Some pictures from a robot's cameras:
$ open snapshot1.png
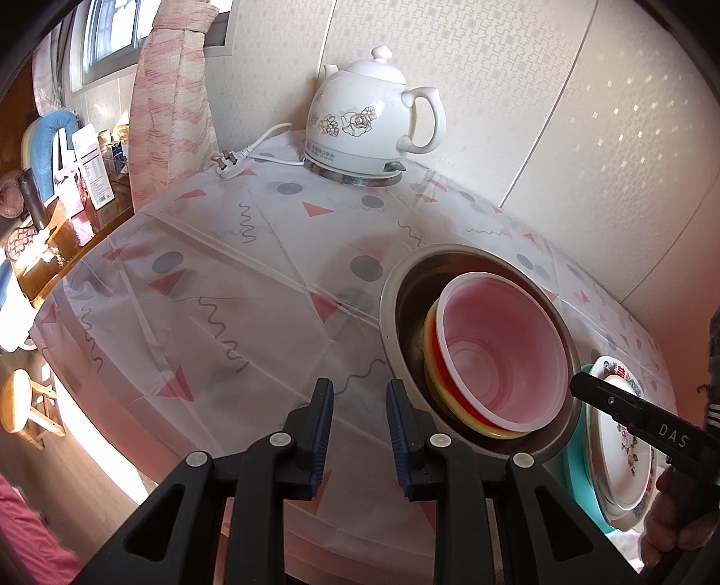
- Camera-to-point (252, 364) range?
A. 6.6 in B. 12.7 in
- A
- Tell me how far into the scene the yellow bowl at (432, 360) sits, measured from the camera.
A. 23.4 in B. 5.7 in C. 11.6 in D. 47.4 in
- B
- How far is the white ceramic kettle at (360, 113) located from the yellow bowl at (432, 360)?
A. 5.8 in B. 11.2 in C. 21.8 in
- B
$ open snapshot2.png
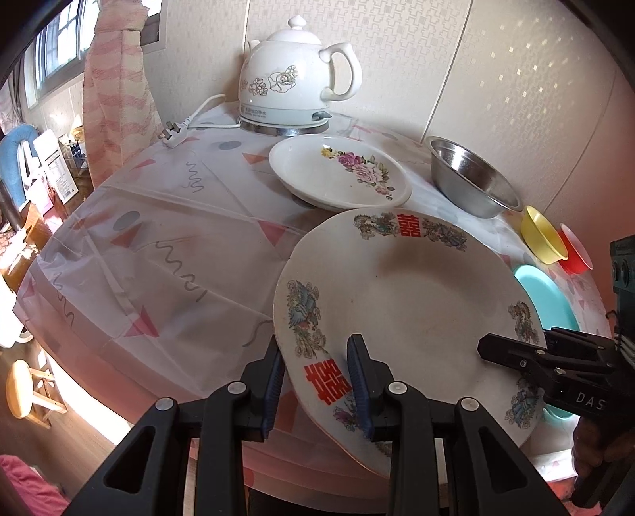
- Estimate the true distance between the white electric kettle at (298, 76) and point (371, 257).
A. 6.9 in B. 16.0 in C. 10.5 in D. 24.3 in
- C
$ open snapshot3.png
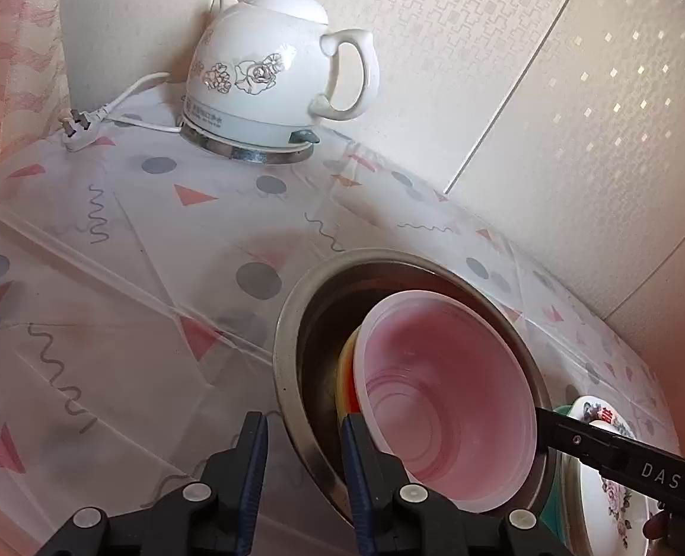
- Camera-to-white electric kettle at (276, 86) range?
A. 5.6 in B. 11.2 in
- B
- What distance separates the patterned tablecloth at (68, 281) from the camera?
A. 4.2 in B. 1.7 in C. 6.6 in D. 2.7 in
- C
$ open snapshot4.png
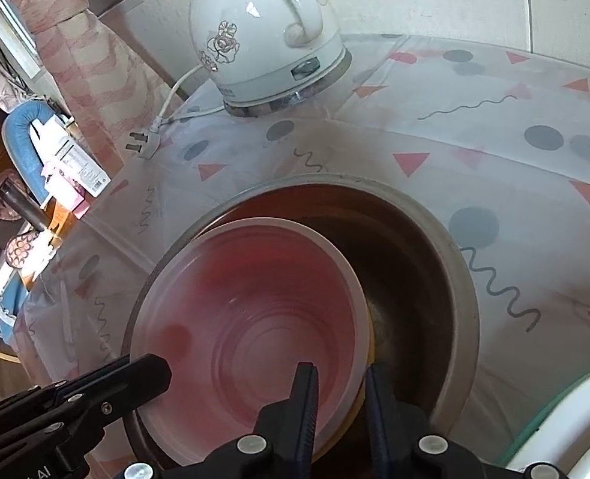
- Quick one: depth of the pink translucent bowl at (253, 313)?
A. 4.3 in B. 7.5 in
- B
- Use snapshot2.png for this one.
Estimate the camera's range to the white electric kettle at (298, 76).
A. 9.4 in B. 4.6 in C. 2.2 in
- A
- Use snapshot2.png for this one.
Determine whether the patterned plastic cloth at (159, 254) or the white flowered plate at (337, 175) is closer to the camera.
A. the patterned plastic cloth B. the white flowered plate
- A
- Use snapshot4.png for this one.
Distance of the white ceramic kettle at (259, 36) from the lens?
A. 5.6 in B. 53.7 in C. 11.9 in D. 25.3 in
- C
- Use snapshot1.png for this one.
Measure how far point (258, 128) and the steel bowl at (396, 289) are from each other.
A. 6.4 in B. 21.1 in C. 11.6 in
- B
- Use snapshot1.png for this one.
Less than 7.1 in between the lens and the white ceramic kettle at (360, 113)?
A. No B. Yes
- A
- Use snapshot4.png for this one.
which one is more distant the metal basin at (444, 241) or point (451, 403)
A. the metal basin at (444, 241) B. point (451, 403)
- A
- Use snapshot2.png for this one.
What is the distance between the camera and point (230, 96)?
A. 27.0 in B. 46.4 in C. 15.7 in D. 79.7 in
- C
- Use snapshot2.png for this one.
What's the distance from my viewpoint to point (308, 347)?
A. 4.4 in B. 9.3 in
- A
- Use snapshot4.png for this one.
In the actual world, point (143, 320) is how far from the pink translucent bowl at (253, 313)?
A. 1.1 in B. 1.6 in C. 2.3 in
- C
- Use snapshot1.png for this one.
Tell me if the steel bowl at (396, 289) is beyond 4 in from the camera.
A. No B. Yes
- B
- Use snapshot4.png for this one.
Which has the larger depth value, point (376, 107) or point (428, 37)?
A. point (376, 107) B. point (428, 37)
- B
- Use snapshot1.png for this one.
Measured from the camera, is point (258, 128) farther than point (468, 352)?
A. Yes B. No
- A
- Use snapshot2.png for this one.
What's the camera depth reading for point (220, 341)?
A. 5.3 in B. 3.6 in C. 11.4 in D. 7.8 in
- A
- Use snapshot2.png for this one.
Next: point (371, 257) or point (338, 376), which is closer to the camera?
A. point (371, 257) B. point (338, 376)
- B
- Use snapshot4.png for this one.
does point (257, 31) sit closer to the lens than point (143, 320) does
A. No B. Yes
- A
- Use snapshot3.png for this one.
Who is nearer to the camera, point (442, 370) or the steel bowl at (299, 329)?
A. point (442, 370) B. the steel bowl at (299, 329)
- B
